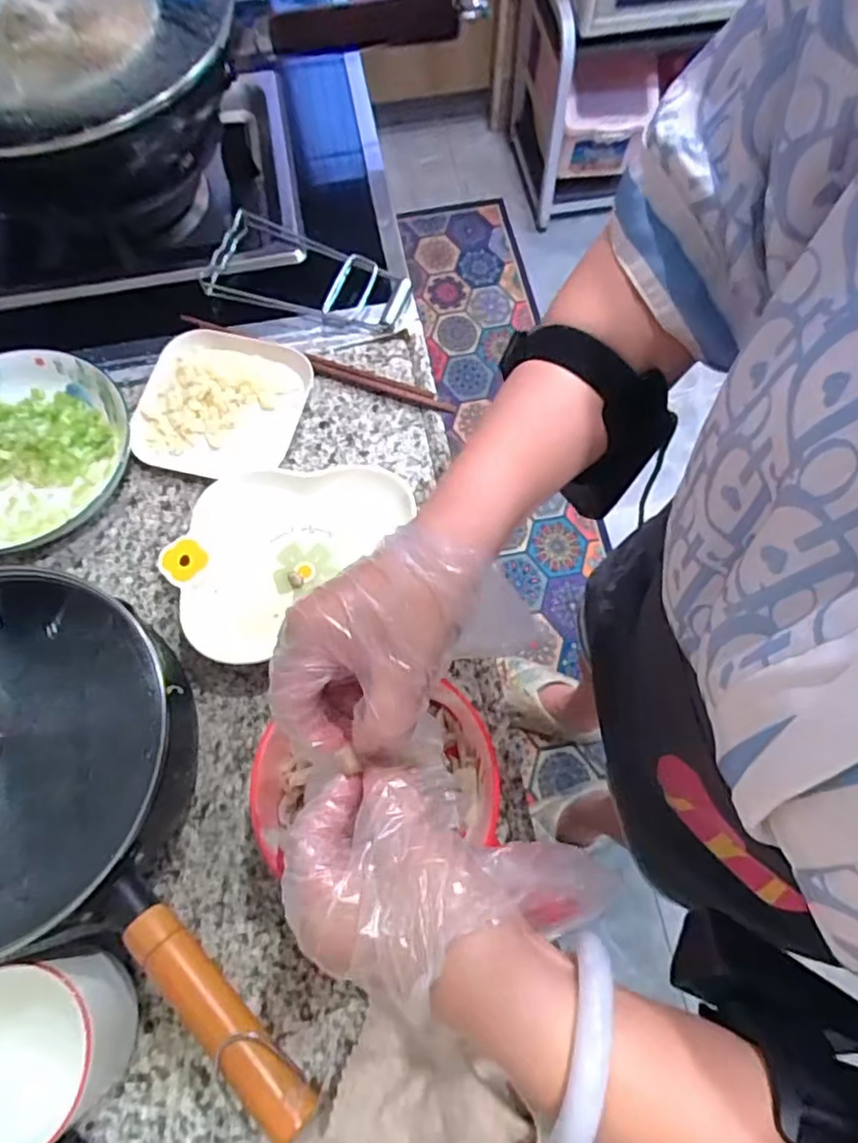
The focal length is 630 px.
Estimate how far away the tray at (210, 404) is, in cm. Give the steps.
Opposite edges: (136, 404), (305, 404)
Physical size ≈ 14.4 cm
Size in pixels = 305 - 136 = 169 px
Depth = focal length · physical size / size in pixels = 630 · 14.4 / 169 = 53.7 cm
